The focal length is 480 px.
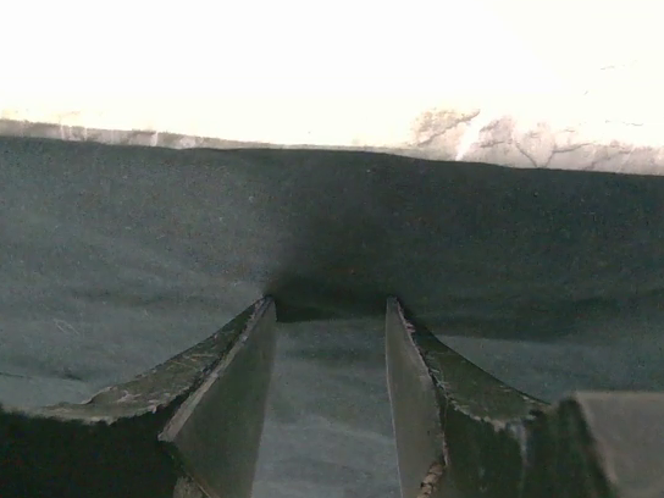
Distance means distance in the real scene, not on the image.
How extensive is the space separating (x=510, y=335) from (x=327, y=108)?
8.6cm

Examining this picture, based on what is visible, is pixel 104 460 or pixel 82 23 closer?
pixel 104 460

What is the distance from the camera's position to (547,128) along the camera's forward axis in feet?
0.367

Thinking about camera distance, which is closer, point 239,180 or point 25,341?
point 239,180

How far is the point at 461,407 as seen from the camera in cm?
6.9

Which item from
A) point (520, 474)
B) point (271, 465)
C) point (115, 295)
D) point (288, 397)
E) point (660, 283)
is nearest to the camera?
point (520, 474)

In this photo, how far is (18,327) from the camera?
175 millimetres

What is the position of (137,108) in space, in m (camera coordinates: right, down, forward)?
(-0.050, -0.036, 0.123)

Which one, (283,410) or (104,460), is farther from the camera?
(283,410)

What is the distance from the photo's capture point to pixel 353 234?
131 mm

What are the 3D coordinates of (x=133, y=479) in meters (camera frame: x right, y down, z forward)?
(-0.023, 0.027, 0.057)

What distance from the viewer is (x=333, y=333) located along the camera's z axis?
0.511ft

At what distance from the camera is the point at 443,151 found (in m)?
0.119

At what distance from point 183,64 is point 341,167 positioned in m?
0.045

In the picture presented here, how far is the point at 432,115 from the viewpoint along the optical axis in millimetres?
114

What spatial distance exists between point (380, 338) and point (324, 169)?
2.42 inches

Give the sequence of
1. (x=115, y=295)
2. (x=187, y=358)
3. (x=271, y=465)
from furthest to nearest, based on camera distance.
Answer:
(x=271, y=465) → (x=115, y=295) → (x=187, y=358)

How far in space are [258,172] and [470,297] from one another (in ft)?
0.224

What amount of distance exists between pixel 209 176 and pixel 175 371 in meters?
0.057

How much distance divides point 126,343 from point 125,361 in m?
0.011

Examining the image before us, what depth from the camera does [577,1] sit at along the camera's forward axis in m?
0.097

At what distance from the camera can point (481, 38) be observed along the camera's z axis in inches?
4.06

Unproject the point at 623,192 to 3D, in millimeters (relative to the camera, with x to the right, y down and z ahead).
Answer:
(71, -14, 114)
